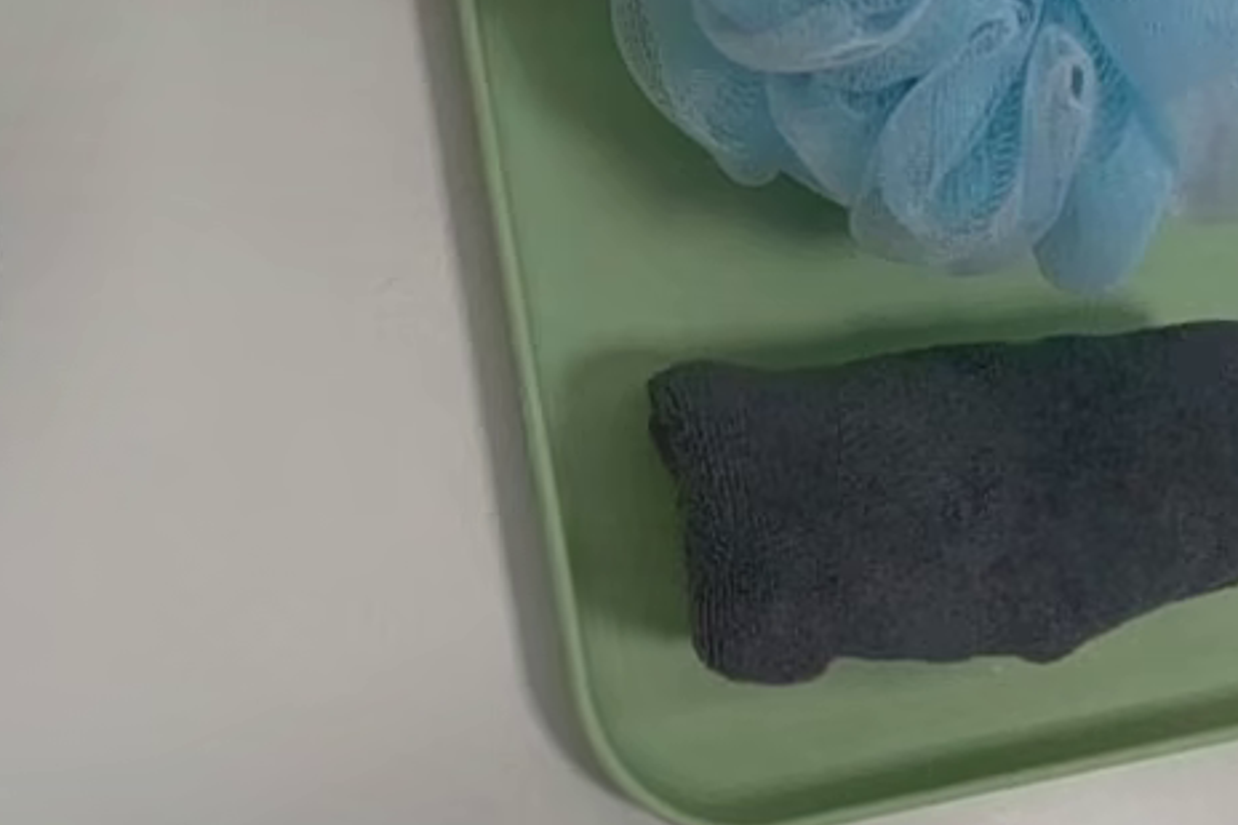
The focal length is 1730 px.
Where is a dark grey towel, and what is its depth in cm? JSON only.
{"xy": [961, 500], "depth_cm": 30.3}
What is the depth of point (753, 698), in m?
0.34
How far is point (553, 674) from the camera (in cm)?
34.0
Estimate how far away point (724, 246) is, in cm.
35.5
